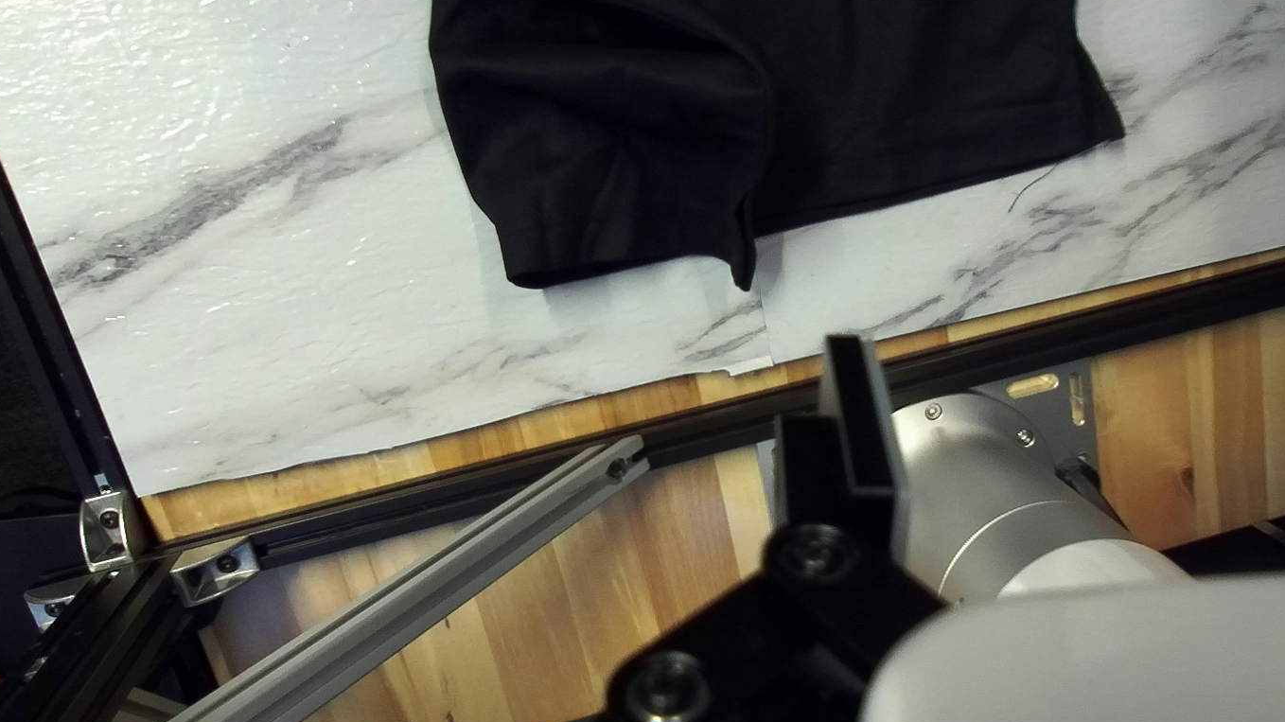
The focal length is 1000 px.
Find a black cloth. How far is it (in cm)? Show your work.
Position in the image: (754, 45)
Endpoints: (433, 64), (1090, 64)
Size in the image = 1090 - 433 = 657 px
Actual size ≈ 30.8 cm
Depth = focal length × actual size / size in the image = 1000 × 30.8 / 657 = 46.9 cm
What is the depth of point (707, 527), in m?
0.528
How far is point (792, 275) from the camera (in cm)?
49.3
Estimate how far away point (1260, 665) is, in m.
0.073
